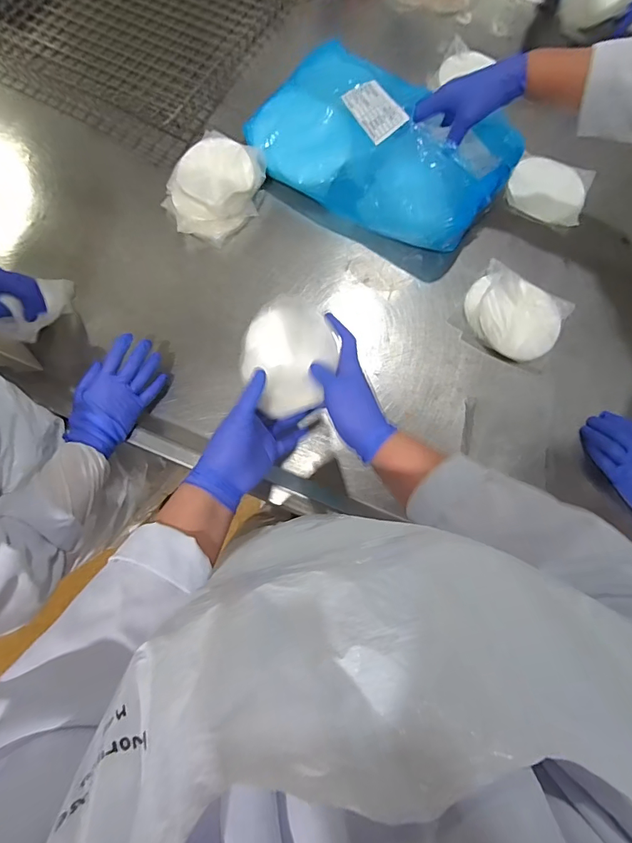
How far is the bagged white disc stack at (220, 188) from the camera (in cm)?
70.1
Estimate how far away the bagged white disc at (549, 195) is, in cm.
72.8
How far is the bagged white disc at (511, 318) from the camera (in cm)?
67.3
